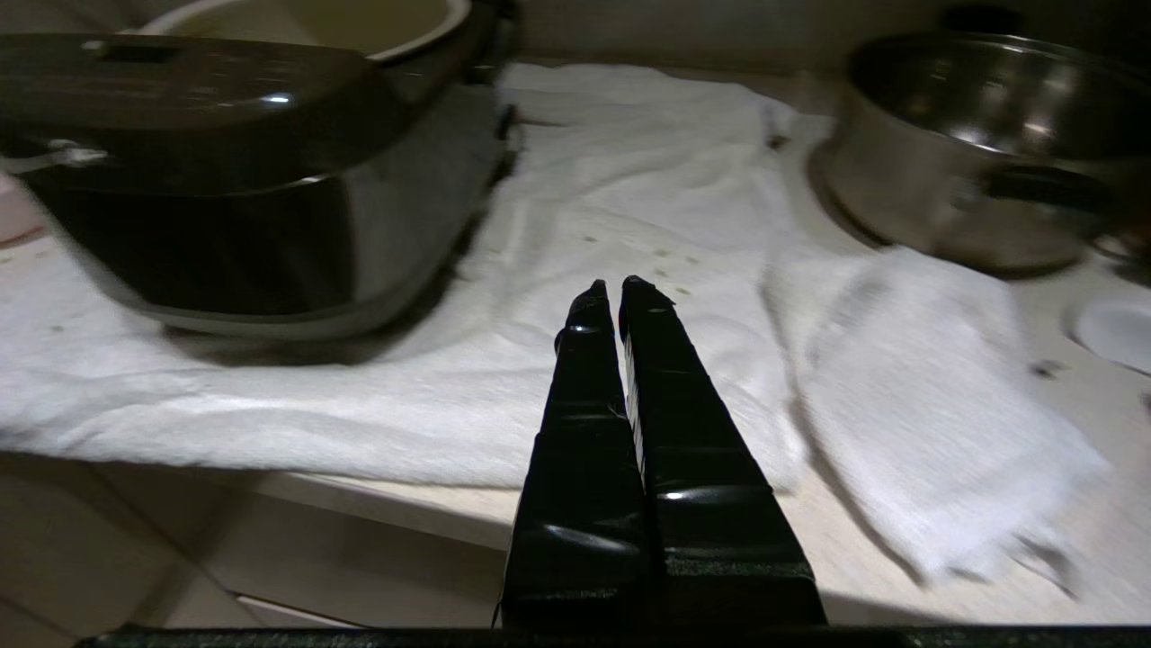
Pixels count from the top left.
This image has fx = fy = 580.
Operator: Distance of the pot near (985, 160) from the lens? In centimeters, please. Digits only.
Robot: 40.5
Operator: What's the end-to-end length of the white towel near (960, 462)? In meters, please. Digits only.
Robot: 0.203
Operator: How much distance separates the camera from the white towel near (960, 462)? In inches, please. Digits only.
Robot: 12.2
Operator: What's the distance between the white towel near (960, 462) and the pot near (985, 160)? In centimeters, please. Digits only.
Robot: 22.7
